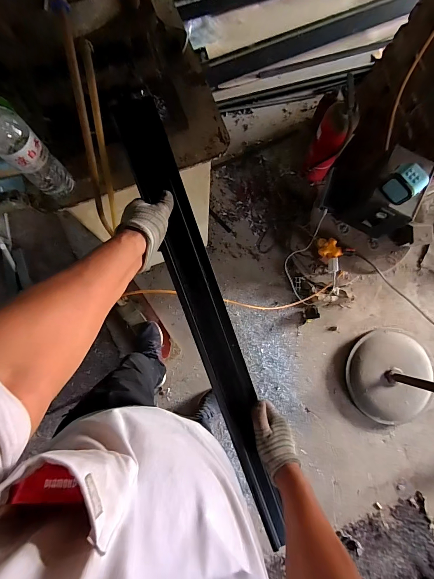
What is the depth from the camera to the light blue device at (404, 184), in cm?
84.4
